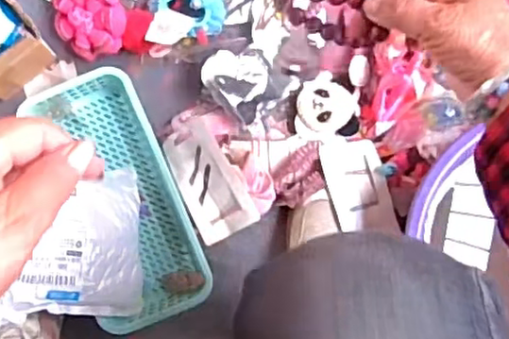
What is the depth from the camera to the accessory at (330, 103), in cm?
70.8
